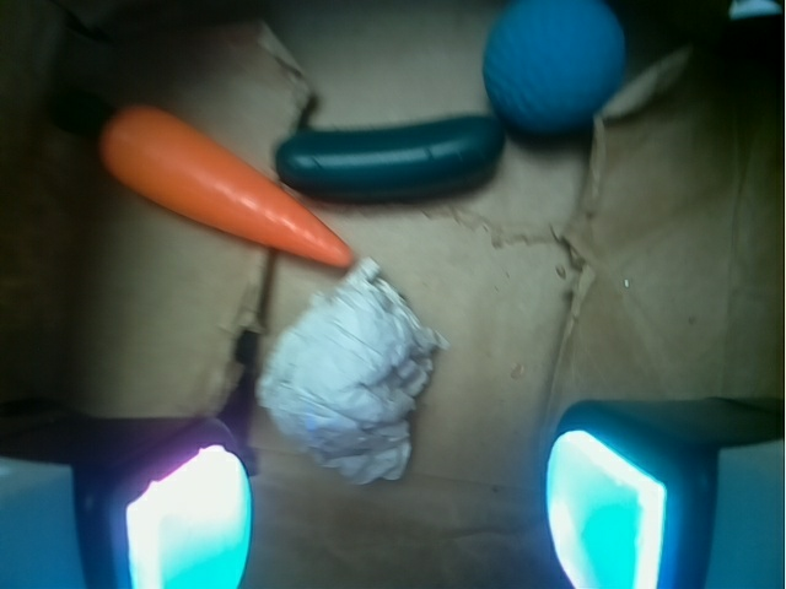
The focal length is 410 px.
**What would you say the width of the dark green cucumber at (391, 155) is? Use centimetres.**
2.2cm

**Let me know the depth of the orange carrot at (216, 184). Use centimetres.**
12.6cm

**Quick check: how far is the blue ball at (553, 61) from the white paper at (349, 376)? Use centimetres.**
9.9cm

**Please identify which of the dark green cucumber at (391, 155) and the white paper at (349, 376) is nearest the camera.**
the white paper

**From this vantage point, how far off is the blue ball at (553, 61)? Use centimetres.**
10.5cm

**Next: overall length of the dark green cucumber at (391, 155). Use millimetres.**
71mm

